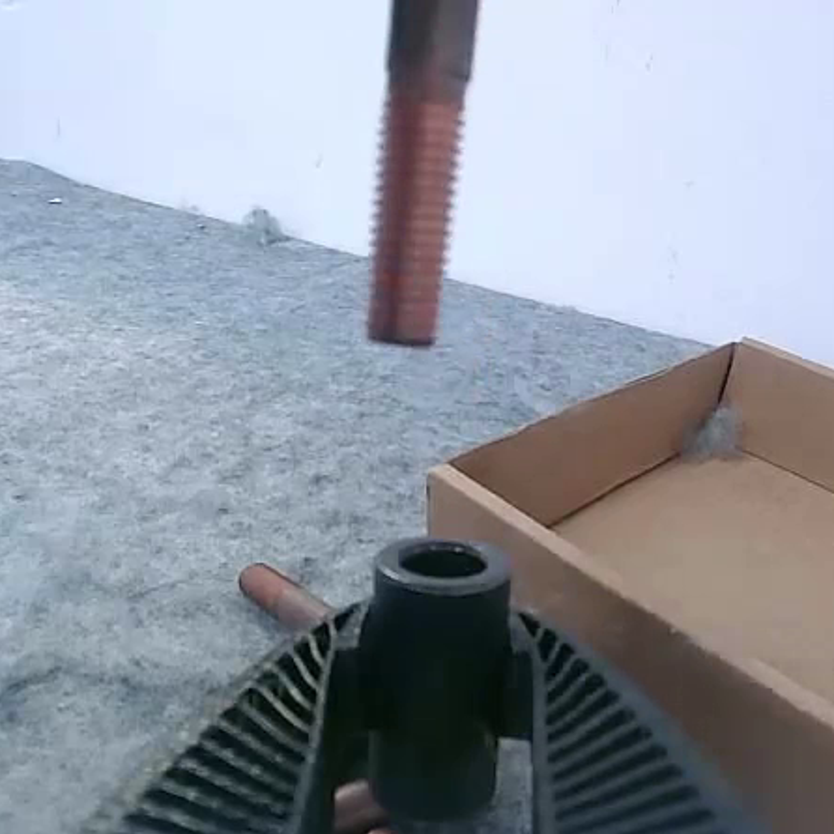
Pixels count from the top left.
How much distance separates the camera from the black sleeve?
About 11.8 cm.
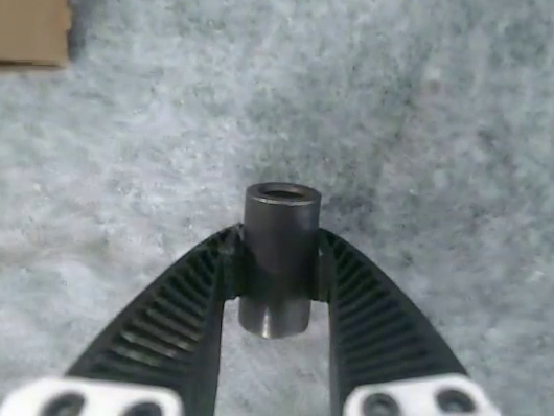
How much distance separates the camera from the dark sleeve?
About 11.3 cm.
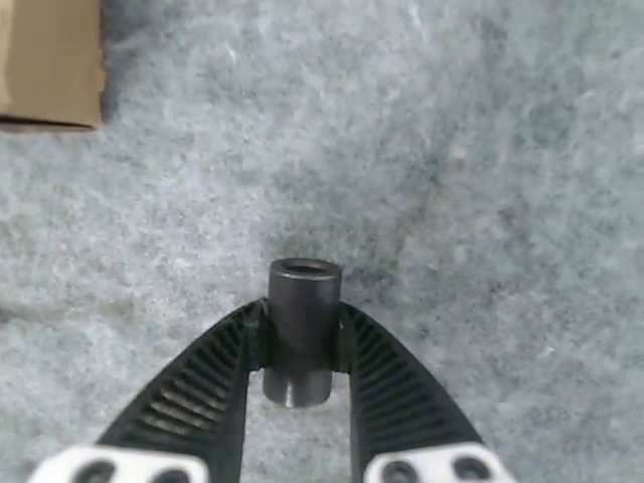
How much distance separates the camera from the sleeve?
About 11.2 cm.
